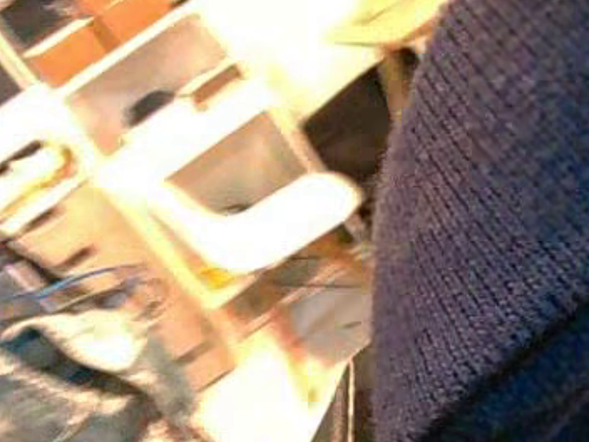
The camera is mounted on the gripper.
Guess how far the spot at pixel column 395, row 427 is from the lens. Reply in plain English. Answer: Relative to the camera, the spot at pixel column 395, row 427 sits at a depth of 6.2 centimeters.
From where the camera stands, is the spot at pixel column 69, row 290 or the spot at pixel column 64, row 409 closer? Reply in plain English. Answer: In this photo, of the spot at pixel column 69, row 290 and the spot at pixel column 64, row 409, the one closer to the camera is the spot at pixel column 64, row 409.
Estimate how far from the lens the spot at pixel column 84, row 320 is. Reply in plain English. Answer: The estimated depth of the spot at pixel column 84, row 320 from the camera is 82.1 centimeters.
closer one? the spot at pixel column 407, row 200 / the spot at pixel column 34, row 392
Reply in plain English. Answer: Between the spot at pixel column 407, row 200 and the spot at pixel column 34, row 392, the one closer to the camera is the spot at pixel column 407, row 200.
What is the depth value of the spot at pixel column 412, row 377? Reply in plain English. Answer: The camera depth at the spot at pixel column 412, row 377 is 6.1 centimeters.
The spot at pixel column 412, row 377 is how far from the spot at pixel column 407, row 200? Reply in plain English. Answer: A straight line from the spot at pixel column 407, row 200 to the spot at pixel column 412, row 377 would be 1.7 centimeters long.
